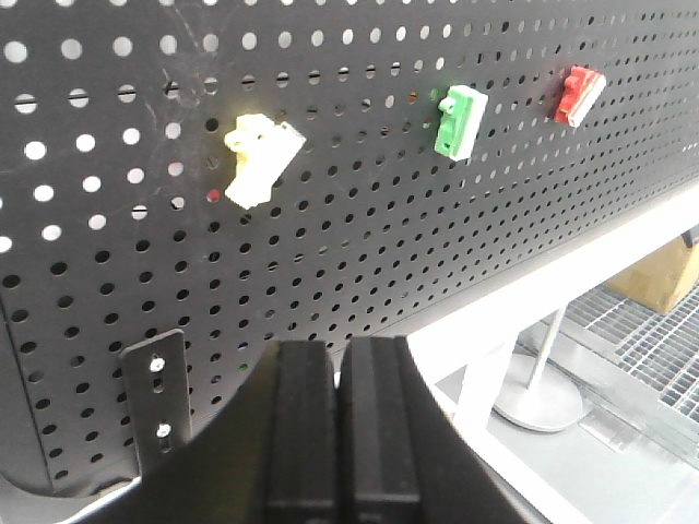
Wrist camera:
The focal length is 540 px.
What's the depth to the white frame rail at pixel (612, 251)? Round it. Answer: approximately 56 cm
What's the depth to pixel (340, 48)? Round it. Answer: approximately 23 cm
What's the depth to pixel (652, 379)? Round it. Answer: approximately 143 cm
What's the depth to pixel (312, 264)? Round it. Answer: approximately 29 cm
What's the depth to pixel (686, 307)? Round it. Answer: approximately 165 cm
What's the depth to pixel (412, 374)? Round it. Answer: approximately 10 cm
